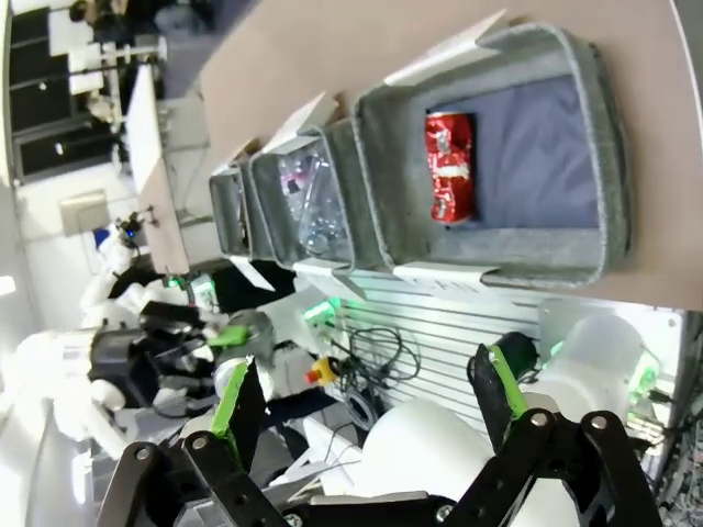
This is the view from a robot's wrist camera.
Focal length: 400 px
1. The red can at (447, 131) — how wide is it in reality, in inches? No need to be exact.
2
